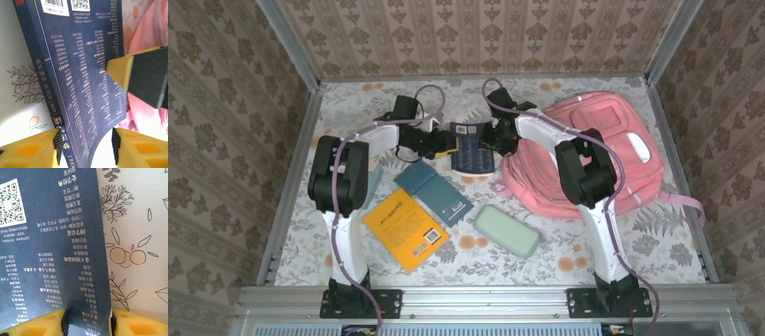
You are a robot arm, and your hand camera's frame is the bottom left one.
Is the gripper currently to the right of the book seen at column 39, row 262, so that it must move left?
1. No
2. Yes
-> 2.
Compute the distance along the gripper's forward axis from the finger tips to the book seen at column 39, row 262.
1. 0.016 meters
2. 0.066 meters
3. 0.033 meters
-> 1.
